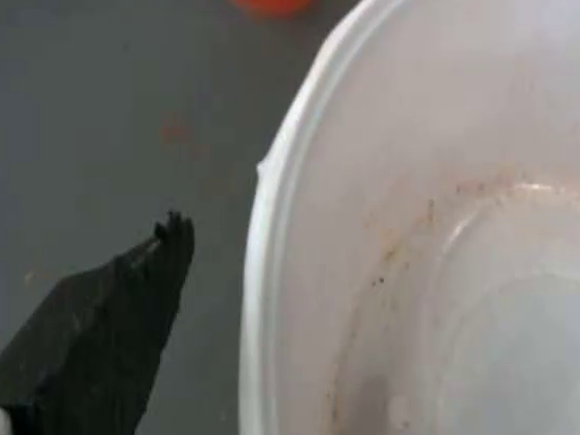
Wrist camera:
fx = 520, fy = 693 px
<question>From the camera, how far is the surface at (103,197), in centimeters? Answer in a sentence.</question>
<answer>It's 22.9 cm away.</answer>
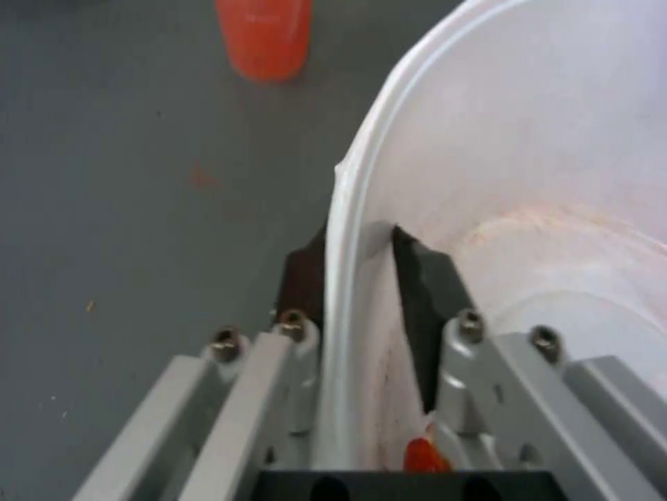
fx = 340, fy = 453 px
<question>From the camera, how far is the surface at (281,205), in centimeters? Answer in a sentence.</question>
<answer>It's 18.3 cm away.</answer>
